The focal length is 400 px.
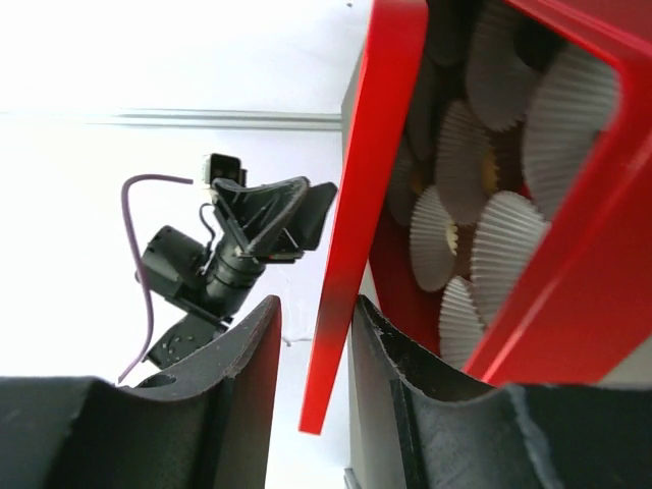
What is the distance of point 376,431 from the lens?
8.6 cm

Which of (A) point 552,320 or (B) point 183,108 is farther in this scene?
(B) point 183,108

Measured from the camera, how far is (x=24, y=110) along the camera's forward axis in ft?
2.628

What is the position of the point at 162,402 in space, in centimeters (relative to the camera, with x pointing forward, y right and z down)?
(4.2, -1.8, 1.7)

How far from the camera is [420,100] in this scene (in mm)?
319

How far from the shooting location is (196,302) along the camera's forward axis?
1.460 ft

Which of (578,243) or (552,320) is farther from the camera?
(552,320)

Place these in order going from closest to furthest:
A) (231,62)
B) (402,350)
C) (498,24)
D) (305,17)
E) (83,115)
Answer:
(402,350) < (498,24) < (305,17) < (231,62) < (83,115)

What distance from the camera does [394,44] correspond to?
7.8 cm

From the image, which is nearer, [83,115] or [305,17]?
[305,17]

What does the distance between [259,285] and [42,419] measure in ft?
2.674

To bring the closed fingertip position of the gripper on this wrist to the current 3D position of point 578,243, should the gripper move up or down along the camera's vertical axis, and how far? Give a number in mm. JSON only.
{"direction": "up", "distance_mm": 21}

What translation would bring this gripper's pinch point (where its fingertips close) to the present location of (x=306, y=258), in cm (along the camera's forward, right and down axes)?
(70.0, -3.8, 0.2)

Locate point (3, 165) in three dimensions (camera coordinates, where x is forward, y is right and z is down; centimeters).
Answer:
(80.1, -65.4, -16.7)

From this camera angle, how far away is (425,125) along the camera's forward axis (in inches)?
12.43

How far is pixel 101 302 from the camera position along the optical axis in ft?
2.602

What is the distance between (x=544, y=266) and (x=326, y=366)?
8.1 cm

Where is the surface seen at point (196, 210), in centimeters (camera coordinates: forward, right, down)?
(83.5, -27.2, -7.9)

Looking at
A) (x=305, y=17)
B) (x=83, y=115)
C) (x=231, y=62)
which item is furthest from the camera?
(x=83, y=115)

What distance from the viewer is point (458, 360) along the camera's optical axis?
0.251m

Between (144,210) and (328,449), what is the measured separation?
62.3cm

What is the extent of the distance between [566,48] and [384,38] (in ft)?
0.396

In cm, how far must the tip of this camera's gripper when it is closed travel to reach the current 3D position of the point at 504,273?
11.5

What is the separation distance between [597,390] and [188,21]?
0.673m

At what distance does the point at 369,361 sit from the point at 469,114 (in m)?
0.187

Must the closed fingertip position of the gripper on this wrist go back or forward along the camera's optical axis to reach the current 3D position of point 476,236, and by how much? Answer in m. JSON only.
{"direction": "forward", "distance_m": 0.077}

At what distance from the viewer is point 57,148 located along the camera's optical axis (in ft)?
2.682
